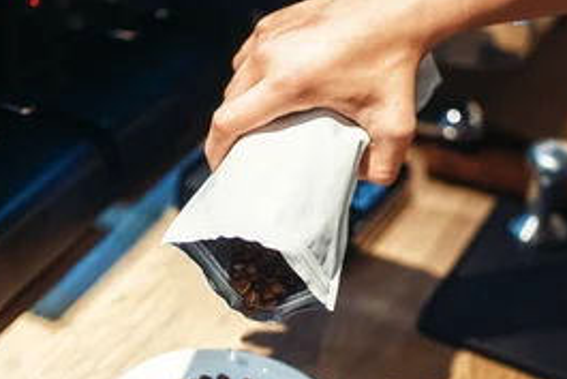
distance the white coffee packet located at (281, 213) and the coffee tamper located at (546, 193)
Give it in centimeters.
43.0
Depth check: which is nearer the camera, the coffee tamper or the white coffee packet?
white coffee packet
